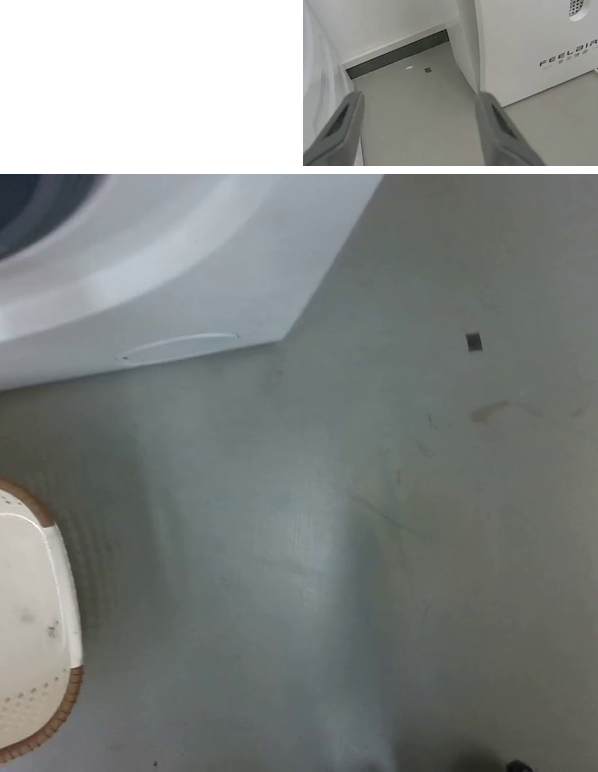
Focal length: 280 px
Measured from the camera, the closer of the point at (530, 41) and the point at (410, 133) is the point at (530, 41).
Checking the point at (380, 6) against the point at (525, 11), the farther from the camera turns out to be the point at (380, 6).
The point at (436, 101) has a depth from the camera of 28.2 in.
